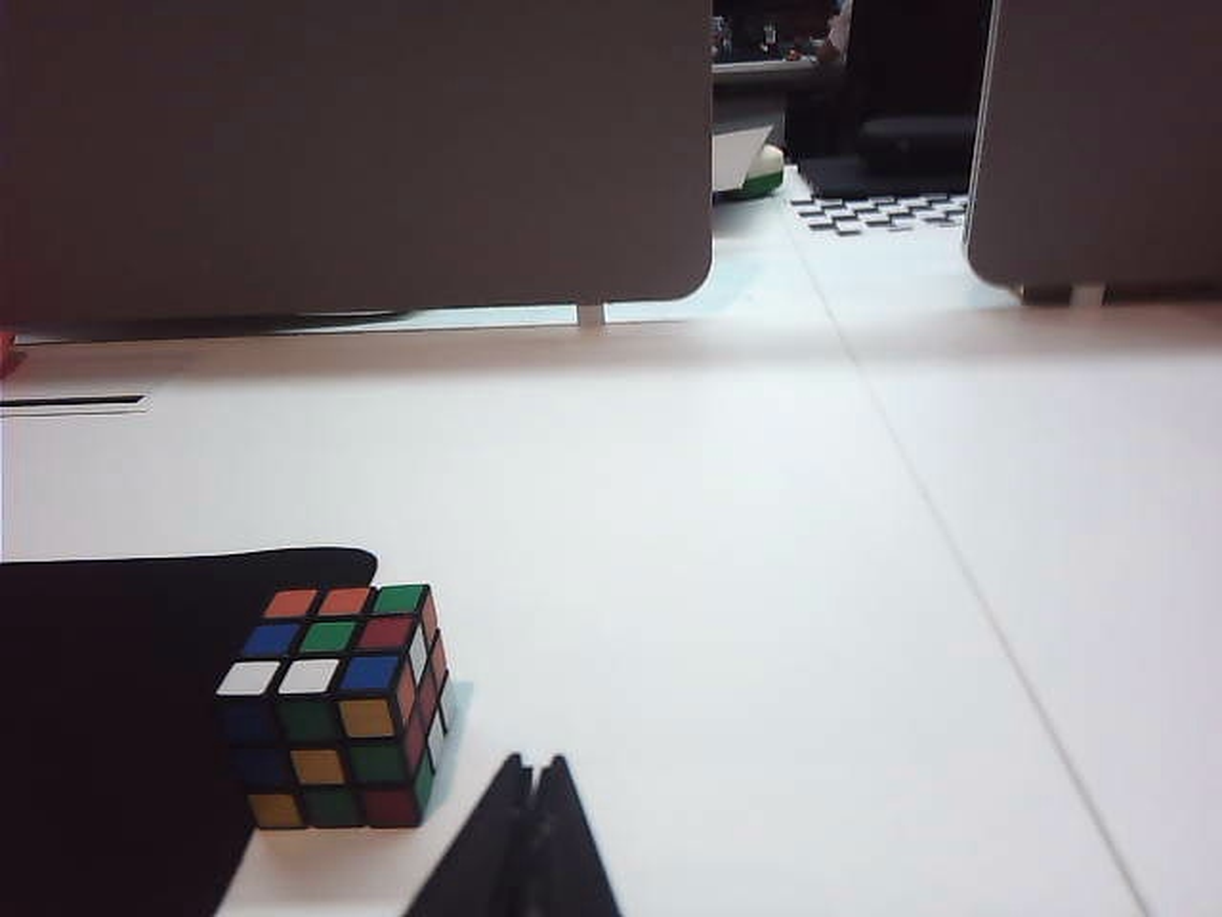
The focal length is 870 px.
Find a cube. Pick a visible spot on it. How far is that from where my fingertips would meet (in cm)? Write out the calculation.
Where the fingertips would meet: at (540, 794), depth ~ 9.6 cm
Cube: at (337, 711), depth ~ 26.8 cm
Forward = object depth - fingertip depth = 26.8 - 9.6 = 17.2 cm
Right of the fingertips ~ -7.9 cm
Down from the fingertips ~ 4.1 cm
Straight-line distance = sqrt(forward**2 + right**2 + down**2) = sqrt(17.2**2 + (-7.9)**2 + 4.1**2) = 19.4 cm
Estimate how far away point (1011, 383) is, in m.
0.597
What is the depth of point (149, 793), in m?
0.307
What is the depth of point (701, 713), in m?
0.332
